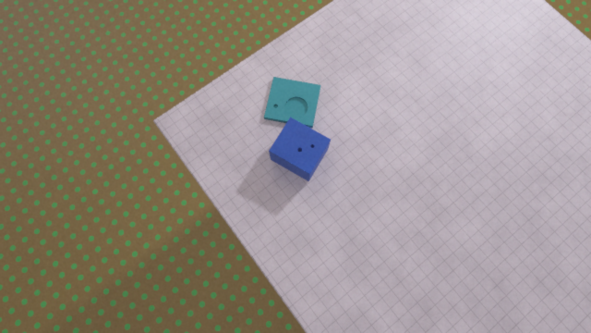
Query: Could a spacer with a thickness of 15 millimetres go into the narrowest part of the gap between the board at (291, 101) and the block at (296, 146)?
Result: nope
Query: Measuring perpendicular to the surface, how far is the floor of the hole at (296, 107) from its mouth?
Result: 4 millimetres
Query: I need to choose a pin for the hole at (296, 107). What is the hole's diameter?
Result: 38 millimetres
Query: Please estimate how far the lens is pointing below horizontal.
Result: 74°
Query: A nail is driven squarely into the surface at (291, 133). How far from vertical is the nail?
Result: 0°
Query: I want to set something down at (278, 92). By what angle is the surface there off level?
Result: 0°
